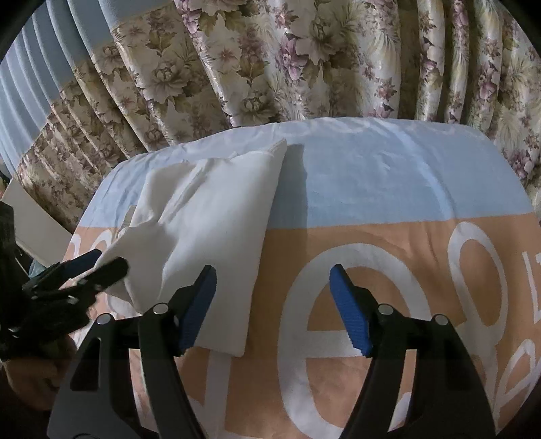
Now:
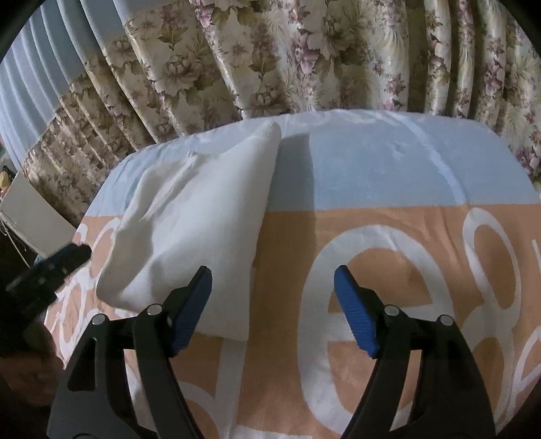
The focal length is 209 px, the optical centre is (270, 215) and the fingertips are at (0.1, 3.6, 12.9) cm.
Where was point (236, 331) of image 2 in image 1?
[231, 343]
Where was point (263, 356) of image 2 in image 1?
[247, 369]
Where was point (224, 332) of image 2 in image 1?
[218, 345]
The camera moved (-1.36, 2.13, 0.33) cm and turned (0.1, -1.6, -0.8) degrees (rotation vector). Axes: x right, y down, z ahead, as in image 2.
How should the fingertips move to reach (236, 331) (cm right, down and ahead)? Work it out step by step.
In image 1: (231, 343)
Lens distortion: too large to triangulate
Estimated depth ≈ 15.8 cm
Right of the camera ≈ -2.9 cm
Down from the camera ≈ 9.9 cm
From the fingertips = (right, down, depth) - fingertips = (-2.9, 9.9, 15.8) - (0.1, 3.6, 12.9) = (-3.0, 6.3, 2.9) cm
Would the fingertips close on that exact spot? no
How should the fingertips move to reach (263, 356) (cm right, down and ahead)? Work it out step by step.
In image 1: (247, 369)
Lens distortion: too large to triangulate
Estimated depth ≈ 15.3 cm
Right of the camera ≈ -0.6 cm
Down from the camera ≈ 12.3 cm
From the fingertips = (right, down, depth) - fingertips = (-0.6, 12.3, 15.3) - (0.1, 3.6, 12.9) = (-0.7, 8.7, 2.4) cm
Would the fingertips close on that exact spot? no
